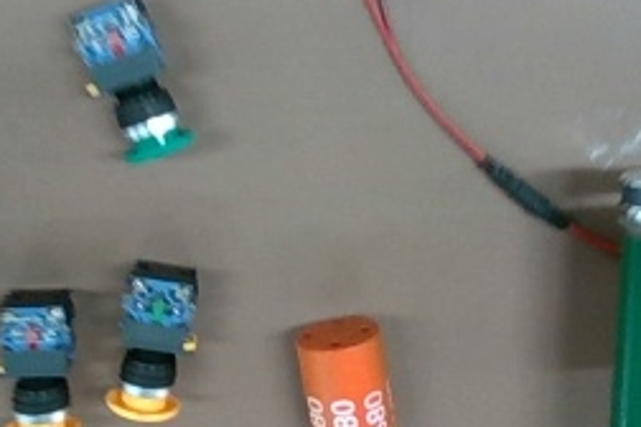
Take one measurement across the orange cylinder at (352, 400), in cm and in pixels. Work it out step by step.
Actual size ≈ 4.4 cm
Endpoints: (308, 408), (391, 394)
Size in the image = √((391 - 308)² + (408 - 394)²) = 84 px
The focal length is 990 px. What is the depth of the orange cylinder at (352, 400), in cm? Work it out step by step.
Distance from the camera = focal length · actual size / size in the image = 990 · 4.4 / 84 = 51.9 cm
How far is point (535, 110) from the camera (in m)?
0.522
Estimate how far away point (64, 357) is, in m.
0.503
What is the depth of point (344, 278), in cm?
53.8
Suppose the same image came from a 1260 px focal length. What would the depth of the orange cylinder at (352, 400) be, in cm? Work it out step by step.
Distance from the camera = focal length · actual size / size in the image = 1260 · 4.4 / 84 = 66.0 cm
